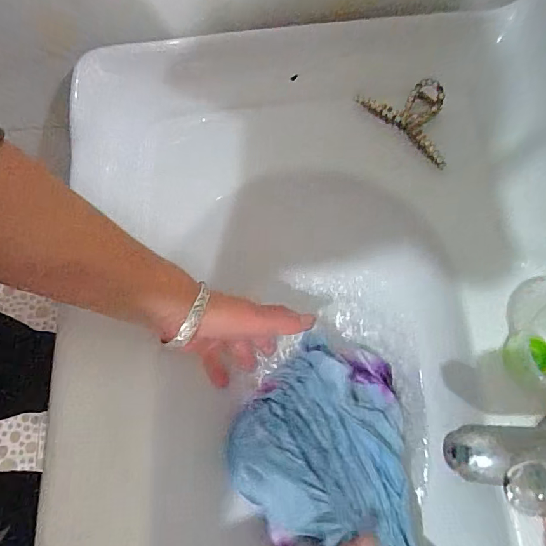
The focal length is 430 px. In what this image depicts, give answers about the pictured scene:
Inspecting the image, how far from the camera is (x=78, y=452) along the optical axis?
17.26 inches

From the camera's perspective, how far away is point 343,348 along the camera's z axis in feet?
1.502

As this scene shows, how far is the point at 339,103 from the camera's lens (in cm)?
44.0

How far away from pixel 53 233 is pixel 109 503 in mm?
298

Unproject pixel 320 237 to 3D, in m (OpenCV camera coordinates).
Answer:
(0.051, -0.038, 0.459)

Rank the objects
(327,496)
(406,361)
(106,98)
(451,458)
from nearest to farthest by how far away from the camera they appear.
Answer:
1. (451,458)
2. (327,496)
3. (106,98)
4. (406,361)

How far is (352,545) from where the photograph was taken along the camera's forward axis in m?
0.334

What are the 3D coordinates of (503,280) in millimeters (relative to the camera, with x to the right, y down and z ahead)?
(223, 7, 415)

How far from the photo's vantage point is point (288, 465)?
1.256 ft

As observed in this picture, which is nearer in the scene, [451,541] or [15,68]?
[451,541]

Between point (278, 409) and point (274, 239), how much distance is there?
6.79 inches

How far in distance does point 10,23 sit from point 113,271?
0.303 meters

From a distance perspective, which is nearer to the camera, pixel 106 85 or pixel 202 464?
pixel 106 85

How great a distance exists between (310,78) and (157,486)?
0.448 m

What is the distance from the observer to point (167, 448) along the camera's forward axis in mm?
457

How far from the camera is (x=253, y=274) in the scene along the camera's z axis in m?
0.477

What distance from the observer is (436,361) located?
0.441 meters

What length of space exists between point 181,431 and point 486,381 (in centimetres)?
30.6

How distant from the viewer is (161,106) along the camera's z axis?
426mm

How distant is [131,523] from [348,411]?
24.6 centimetres

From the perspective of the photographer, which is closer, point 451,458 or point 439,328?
point 451,458

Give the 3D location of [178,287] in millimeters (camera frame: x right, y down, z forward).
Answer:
(-75, 11, 343)

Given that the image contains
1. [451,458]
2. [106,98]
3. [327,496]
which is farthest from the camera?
[106,98]
